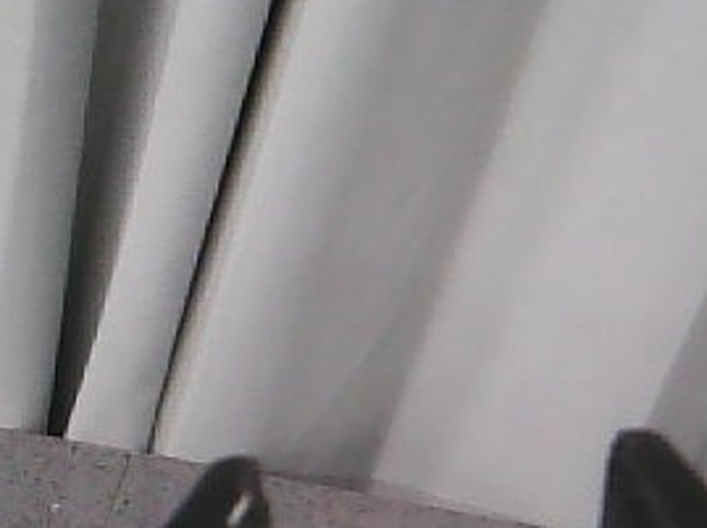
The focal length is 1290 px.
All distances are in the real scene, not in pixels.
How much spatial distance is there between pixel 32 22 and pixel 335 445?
279mm

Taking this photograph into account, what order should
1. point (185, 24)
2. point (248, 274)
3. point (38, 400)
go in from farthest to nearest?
1. point (38, 400)
2. point (248, 274)
3. point (185, 24)

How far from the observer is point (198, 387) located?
0.640 m

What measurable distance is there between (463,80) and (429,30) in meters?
0.035

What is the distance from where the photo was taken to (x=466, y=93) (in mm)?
587

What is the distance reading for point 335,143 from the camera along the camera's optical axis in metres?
0.572

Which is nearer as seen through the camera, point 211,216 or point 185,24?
point 185,24

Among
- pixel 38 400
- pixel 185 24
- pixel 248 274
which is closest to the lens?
pixel 185 24

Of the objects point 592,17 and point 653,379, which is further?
point 653,379

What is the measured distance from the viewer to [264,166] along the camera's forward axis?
0.574 m

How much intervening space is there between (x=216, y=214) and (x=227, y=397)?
3.85 inches

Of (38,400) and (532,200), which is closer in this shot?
(532,200)

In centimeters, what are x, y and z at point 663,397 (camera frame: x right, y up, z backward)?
(15.1, -6.5, -62.9)

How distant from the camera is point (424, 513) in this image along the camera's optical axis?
66.8 cm

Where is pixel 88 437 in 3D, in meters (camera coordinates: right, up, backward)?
(-0.132, -0.086, -0.662)

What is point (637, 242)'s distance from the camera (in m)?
0.596

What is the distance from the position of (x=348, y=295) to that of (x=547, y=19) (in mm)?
166

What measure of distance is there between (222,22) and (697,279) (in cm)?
24.5

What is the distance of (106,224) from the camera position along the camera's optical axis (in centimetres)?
61.4

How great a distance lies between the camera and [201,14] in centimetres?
53.4

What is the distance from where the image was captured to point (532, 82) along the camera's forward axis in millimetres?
588

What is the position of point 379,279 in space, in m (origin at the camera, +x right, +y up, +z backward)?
(0.013, -0.008, -0.636)

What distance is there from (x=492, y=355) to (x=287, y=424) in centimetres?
11.0
